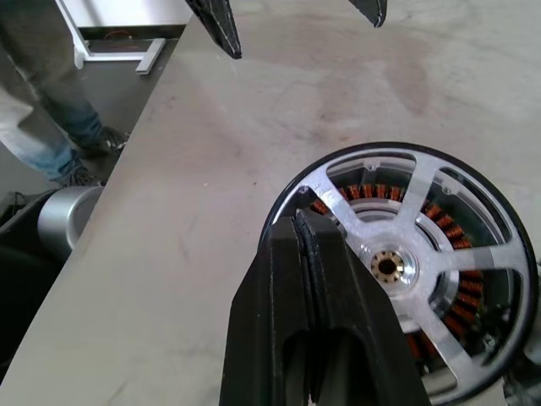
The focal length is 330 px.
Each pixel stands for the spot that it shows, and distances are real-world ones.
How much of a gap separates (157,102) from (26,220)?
0.189 m

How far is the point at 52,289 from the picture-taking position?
0.161m

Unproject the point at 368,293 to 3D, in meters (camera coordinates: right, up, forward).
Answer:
(0.019, -0.017, 0.063)

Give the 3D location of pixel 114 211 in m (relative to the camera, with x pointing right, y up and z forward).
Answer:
(-0.084, -0.005, 0.185)

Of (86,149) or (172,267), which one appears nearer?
(172,267)

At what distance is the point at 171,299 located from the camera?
0.499ft

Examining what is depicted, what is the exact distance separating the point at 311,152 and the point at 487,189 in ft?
0.349

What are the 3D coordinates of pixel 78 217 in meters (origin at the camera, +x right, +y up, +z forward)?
(-0.180, -0.015, 0.317)

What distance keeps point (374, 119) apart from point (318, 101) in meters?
0.038

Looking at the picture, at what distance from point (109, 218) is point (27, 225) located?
0.189 metres

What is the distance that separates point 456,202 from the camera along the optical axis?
101mm

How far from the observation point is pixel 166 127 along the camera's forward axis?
0.722 feet

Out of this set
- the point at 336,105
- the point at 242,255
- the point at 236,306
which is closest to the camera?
the point at 236,306

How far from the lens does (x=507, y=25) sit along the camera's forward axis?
24.9 centimetres

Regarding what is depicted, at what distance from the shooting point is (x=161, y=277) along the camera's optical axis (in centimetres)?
15.9

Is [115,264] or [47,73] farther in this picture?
[47,73]

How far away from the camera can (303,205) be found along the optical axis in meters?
0.122

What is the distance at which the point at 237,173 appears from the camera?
19.2 centimetres

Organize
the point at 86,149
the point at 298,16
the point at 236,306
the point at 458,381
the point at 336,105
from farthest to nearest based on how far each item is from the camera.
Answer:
the point at 86,149
the point at 298,16
the point at 336,105
the point at 458,381
the point at 236,306

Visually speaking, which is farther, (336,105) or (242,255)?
(336,105)

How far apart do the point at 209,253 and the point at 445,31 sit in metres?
0.242

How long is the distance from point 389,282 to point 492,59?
0.708ft

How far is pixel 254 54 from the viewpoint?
0.257 m
